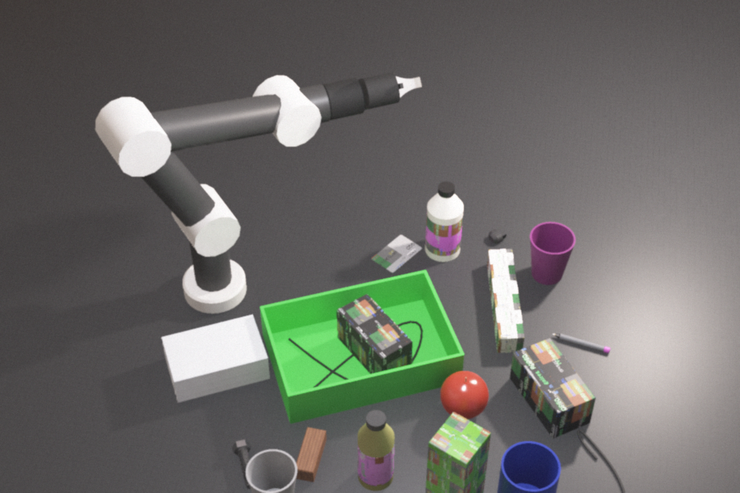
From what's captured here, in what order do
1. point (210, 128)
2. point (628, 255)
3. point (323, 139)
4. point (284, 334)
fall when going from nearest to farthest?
point (210, 128) → point (284, 334) → point (628, 255) → point (323, 139)

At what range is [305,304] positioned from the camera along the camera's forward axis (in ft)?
6.758

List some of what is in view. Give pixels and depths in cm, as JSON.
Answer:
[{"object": "card", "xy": [396, 253], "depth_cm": 222.7}, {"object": "pen", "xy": [583, 343], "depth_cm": 206.6}]

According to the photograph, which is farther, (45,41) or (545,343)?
(45,41)

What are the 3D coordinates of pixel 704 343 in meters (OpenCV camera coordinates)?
(0.586, 0.171, 2.077)

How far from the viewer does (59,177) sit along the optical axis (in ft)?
7.790

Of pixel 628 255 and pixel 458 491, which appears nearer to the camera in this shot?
pixel 458 491

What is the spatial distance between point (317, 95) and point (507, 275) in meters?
0.471

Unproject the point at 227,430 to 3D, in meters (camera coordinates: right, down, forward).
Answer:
(-0.235, 0.302, 1.948)

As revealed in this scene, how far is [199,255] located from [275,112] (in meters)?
0.284

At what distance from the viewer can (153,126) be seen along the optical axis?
1791mm

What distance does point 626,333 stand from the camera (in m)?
2.094

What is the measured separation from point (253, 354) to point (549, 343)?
496 millimetres

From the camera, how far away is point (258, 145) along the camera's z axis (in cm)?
244.3

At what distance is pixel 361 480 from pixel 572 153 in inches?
35.41

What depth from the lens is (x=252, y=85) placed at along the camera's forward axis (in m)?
2.582

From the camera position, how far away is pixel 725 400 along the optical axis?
199.1 centimetres

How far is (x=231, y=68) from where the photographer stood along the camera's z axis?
8.601ft
